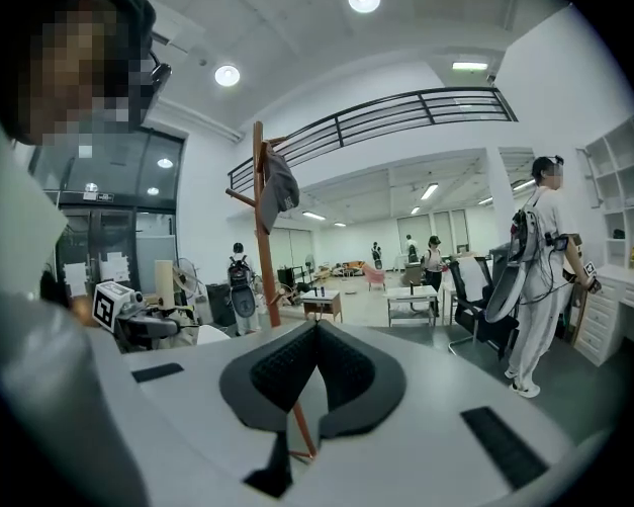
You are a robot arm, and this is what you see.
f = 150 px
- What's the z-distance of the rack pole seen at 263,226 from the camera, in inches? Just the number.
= 15.3
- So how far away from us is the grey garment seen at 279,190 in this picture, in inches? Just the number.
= 15.2
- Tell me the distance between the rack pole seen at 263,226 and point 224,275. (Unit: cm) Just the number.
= 370.9
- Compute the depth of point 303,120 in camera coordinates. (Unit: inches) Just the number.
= 97.8
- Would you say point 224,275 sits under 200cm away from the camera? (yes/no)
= No.
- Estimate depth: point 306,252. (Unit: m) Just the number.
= 6.532
